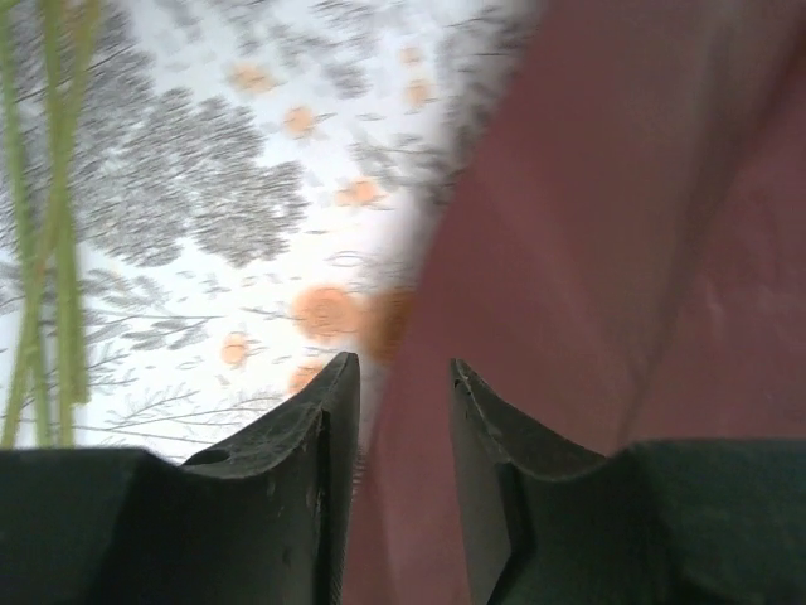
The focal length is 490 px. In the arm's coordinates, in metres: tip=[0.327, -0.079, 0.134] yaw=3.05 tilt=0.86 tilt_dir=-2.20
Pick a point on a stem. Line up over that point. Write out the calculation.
Stem: at (34, 359)
Where the gripper would land: (284, 306)
Gap right in the picture: about -0.109 m
Gap up in the picture: about -0.014 m
Picture right, in the arm's axes = (cos(yaw), sin(yaw)) = (cos(3.05), sin(3.05)) = (-0.996, 0.091)
Picture up, in the arm's axes = (-sin(yaw), cos(yaw)) = (-0.091, -0.996)
Move = gap right * picture right + gap up * picture up = -0.109 * (-0.996, 0.091) + (-0.014) * (-0.091, -0.996) = (0.110, 0.004) m
Goal = tip + move = (0.327, -0.079) + (0.110, 0.004) = (0.437, -0.075) m
Length of the move = sqrt(0.110^2 + 0.004^2) = 0.110 m
Lined up already (within 0.02 m)? 0.110 >= 0.02, so no
